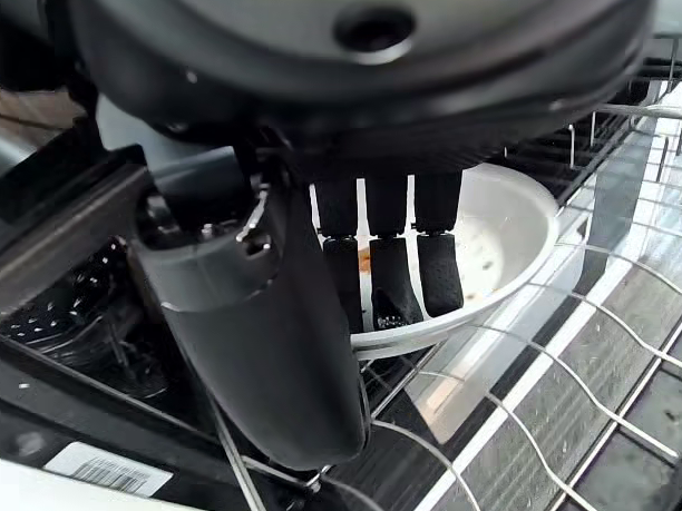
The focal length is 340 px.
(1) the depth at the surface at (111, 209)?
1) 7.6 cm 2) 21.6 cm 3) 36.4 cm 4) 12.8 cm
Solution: 4
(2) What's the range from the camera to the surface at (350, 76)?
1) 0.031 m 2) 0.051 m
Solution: 2
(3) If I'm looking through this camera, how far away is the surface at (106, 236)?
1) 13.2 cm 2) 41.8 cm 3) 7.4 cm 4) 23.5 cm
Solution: 1
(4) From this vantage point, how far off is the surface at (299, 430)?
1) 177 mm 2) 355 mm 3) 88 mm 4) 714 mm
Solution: 3
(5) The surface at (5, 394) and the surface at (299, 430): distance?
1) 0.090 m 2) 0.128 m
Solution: 2
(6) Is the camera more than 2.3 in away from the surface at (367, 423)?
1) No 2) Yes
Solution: 2
